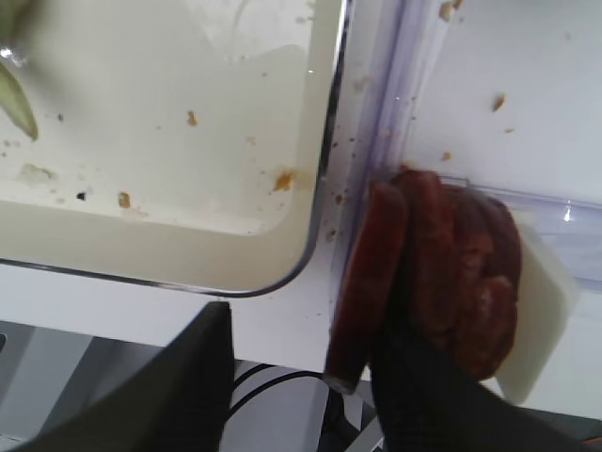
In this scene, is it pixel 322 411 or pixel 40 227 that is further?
pixel 322 411

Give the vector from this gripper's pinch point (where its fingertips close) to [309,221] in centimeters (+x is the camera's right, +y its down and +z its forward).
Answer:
(0.2, -3.0, 3.8)

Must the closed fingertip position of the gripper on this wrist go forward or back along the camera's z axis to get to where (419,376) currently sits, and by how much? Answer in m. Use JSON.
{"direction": "back", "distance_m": 0.037}

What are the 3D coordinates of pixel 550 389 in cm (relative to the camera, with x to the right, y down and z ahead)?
(11.0, 7.9, 20.7)

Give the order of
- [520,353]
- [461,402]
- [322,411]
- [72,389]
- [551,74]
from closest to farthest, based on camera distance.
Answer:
[461,402] < [520,353] < [551,74] < [72,389] < [322,411]

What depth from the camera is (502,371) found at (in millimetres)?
125

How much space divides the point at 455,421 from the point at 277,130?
10.9 cm

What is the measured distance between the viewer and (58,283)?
20.2 cm

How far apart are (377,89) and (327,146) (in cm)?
3.1

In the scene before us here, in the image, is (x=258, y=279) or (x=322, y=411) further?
(x=322, y=411)

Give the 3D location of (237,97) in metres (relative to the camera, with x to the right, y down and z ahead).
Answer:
(-0.022, -0.037, 0.151)

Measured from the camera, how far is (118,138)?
16.2cm

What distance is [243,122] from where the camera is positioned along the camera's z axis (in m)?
0.155

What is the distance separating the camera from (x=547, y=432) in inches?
2.56

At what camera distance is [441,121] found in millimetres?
151

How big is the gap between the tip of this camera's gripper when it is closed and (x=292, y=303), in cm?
7.7

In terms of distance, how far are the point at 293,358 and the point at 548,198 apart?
0.414ft

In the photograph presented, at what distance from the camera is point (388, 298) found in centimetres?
10.9

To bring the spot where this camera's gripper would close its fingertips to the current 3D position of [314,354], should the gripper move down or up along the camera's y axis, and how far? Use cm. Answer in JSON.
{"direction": "down", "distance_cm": 3.2}

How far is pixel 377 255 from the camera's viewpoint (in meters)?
0.107

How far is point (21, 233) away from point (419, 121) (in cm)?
14.9

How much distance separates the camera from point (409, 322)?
10.5 centimetres

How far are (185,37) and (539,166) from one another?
4.83 inches

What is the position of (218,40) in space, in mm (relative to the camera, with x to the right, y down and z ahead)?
(-26, -53, 143)

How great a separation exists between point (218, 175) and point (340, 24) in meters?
0.072

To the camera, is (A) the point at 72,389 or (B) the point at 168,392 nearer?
(B) the point at 168,392

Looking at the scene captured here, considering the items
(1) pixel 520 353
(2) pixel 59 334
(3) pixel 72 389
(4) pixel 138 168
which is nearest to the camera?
(1) pixel 520 353
